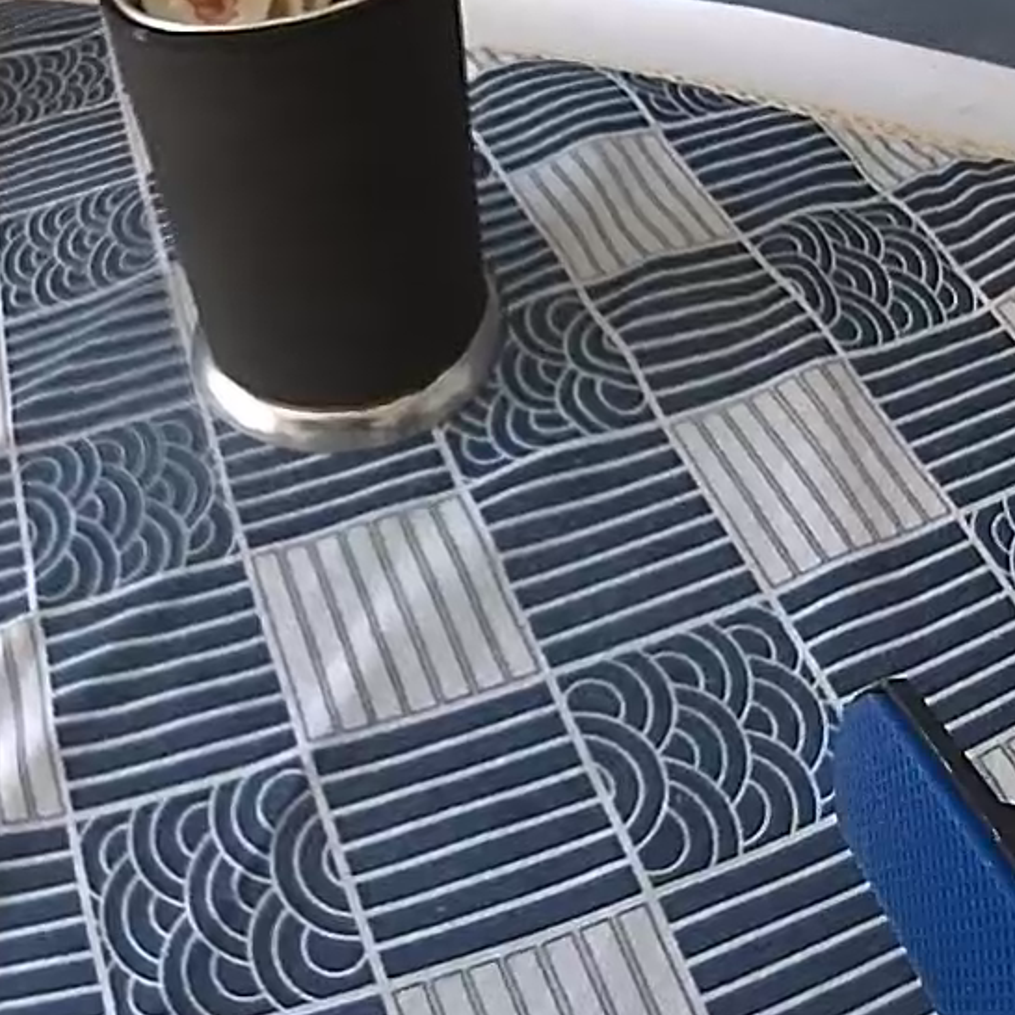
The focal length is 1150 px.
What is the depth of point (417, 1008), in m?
0.265
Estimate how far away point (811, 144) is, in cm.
47.2
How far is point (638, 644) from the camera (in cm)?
33.0
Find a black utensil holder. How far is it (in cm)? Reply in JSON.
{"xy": [303, 145], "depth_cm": 31.5}
